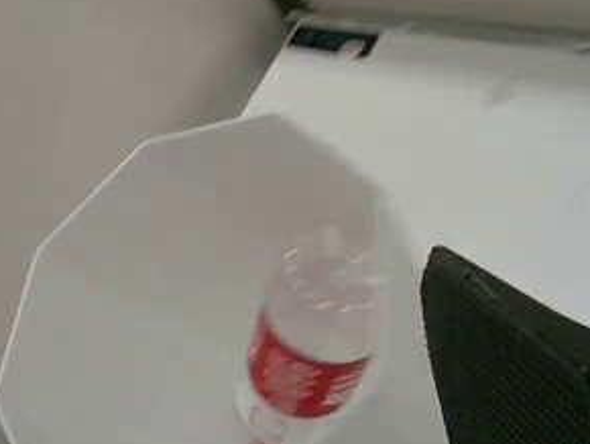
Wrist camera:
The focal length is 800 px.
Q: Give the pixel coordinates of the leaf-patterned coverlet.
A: No leaf-patterned coverlet visible
Q: what depth is the bin at (114, 328) at
I need it in centimetres.
A: Around 46.7 centimeters
Q: From the camera's point of view, is the point at (23, 326) or the point at (249, 84) farther away?
A: The point at (249, 84)
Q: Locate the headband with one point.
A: Not in view
